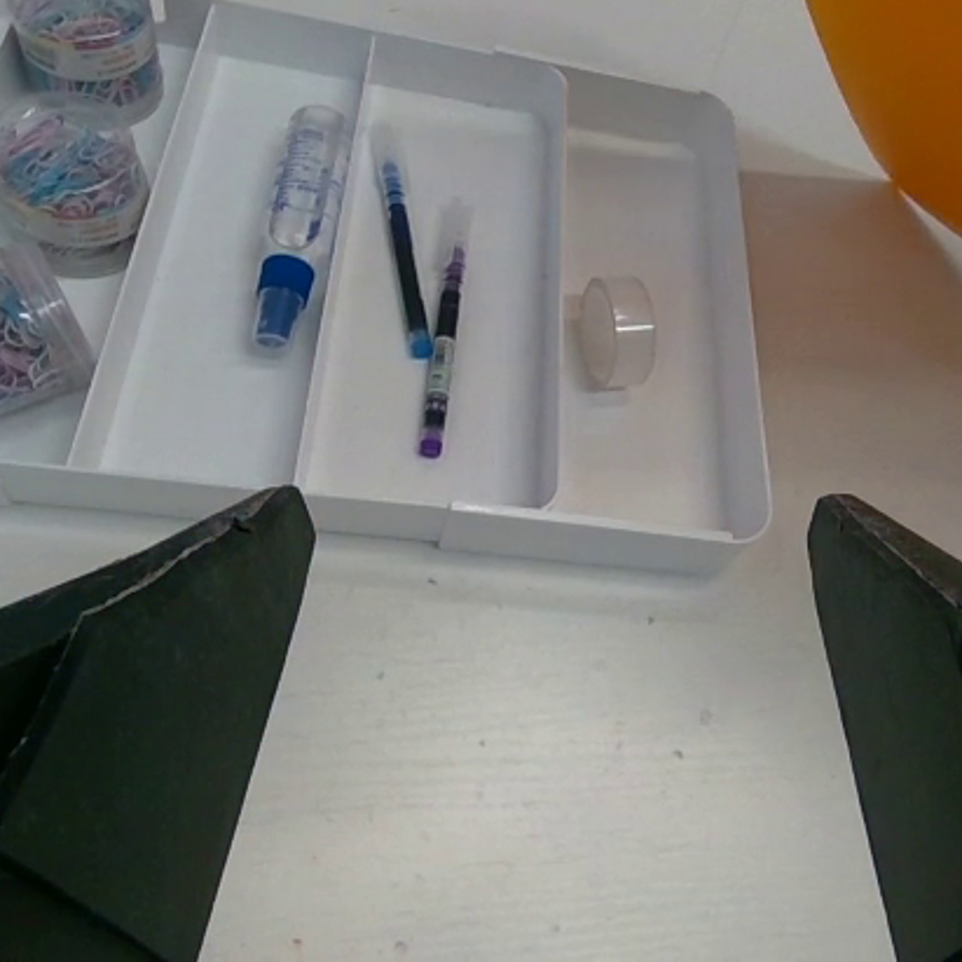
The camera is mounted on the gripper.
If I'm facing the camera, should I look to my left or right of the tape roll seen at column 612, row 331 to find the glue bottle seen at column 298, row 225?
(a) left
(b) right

(b)

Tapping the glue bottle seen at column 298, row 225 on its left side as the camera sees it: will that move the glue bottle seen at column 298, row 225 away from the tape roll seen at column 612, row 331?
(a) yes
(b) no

(b)

